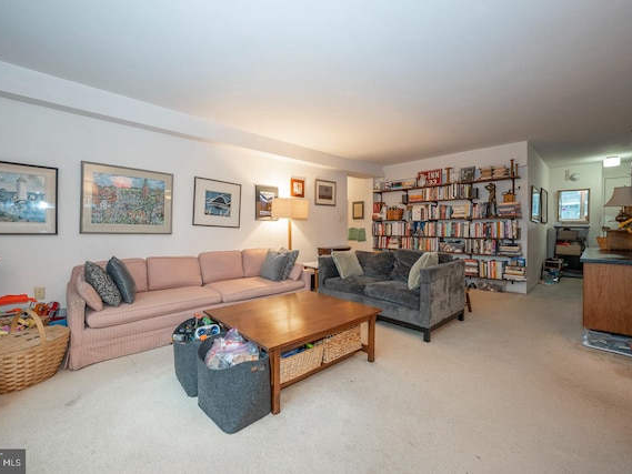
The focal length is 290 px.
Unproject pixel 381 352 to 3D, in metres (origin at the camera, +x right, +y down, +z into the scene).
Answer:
(0.55, 0.99, 2.49)

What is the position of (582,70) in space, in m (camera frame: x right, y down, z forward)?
(2.24, -1.40, 2.53)

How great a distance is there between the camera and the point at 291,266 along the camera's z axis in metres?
3.73

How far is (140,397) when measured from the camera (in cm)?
177

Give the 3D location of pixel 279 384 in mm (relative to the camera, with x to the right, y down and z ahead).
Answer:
(-217, 863, 1682)

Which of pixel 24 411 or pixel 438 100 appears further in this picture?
pixel 438 100

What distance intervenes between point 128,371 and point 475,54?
356 centimetres

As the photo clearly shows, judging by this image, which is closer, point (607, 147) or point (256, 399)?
point (256, 399)

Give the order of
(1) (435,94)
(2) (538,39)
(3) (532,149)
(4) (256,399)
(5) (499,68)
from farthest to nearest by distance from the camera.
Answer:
(3) (532,149), (1) (435,94), (5) (499,68), (2) (538,39), (4) (256,399)

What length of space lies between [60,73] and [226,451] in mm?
3230

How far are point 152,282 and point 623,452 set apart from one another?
3.61 meters

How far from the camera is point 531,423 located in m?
1.63

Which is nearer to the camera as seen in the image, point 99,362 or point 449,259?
point 99,362

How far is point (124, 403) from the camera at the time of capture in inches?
67.3

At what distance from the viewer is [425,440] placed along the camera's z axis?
1.49 meters

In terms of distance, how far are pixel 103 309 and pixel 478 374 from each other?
9.58 ft

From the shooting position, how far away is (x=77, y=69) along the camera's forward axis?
92.8 inches

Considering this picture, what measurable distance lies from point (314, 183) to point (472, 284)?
3.31m

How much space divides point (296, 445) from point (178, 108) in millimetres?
3343

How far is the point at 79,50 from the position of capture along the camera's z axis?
211 centimetres

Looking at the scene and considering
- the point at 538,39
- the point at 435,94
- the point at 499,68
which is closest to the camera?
the point at 538,39

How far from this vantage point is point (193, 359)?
1782mm

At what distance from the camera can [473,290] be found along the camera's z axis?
5.04 meters
